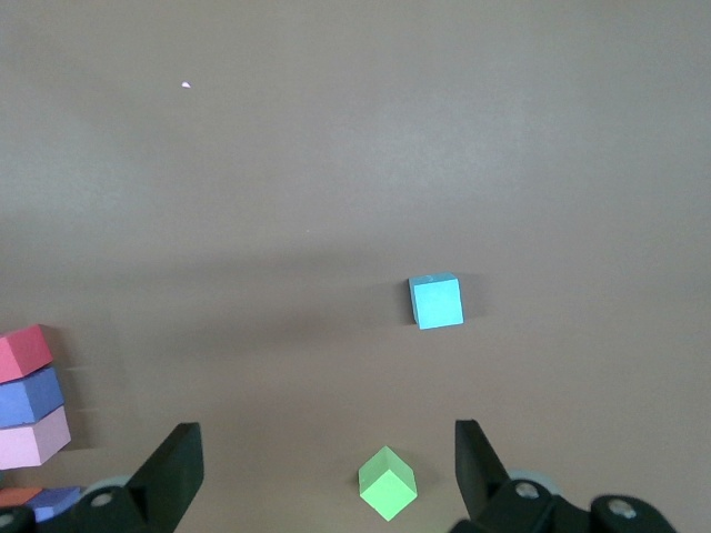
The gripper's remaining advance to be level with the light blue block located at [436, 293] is 0.396 m.
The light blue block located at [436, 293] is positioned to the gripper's right.
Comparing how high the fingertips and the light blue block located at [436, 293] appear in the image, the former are lower.
